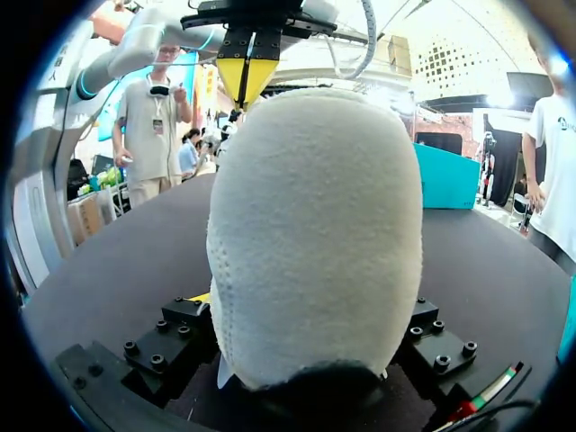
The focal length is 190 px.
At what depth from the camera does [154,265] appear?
0.538 feet

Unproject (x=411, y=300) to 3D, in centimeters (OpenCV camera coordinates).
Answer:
(3.4, 2.4, 4.8)

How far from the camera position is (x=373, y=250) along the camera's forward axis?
46 millimetres

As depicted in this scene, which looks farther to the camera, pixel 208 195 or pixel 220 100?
pixel 220 100

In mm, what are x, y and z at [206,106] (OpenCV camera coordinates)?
(-2444, -2970, 3796)

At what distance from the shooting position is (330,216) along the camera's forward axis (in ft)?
0.150

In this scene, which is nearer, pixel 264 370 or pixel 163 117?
pixel 264 370

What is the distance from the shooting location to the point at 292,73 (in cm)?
466.8

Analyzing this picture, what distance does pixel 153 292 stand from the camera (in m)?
0.126

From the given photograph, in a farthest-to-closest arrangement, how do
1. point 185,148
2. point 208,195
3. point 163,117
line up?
1. point 185,148
2. point 163,117
3. point 208,195

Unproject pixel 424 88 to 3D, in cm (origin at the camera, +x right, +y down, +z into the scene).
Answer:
(397.4, -428.8, 399.5)

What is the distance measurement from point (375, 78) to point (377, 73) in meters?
0.217

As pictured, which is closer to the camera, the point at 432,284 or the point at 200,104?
the point at 432,284

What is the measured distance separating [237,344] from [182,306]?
0.041 metres

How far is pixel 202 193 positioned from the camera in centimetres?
46.4

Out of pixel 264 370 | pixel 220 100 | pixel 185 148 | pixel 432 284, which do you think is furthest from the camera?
pixel 220 100

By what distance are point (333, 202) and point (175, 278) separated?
0.177 meters

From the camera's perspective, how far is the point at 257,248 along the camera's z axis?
4.7cm

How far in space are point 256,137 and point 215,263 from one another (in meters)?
0.038

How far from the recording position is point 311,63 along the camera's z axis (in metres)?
4.410

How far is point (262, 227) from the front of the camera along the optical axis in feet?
0.155

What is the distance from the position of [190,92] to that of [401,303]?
6.128ft

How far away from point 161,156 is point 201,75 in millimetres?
4446
